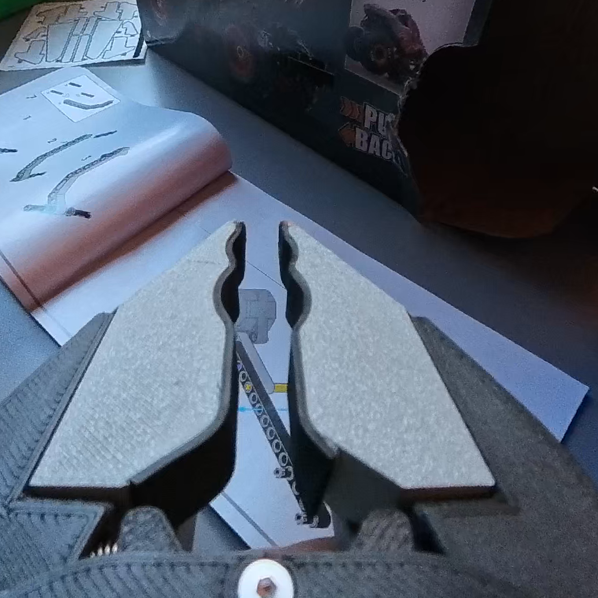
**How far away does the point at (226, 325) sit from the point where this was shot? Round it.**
From where the picture was taken, the point at (226, 325) is about 9 cm away.

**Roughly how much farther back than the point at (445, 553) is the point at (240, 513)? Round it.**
Measured from the camera, the point at (240, 513) sits behind the point at (445, 553) by 10 cm.

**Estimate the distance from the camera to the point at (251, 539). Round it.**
In this image, the depth of the point at (251, 539) is roughly 16 cm.

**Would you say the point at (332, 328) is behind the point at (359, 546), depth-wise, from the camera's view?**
Yep

